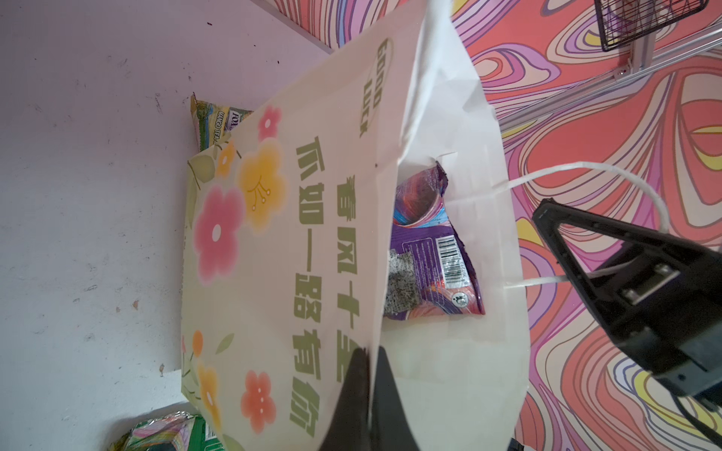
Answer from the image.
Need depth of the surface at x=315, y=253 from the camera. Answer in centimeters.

11 cm

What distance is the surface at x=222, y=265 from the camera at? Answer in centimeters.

18 cm

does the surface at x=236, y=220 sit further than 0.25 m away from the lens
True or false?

false

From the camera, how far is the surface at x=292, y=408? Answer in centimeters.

12 cm

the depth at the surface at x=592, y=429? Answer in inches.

25 in

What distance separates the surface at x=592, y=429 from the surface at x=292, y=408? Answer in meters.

0.88 m

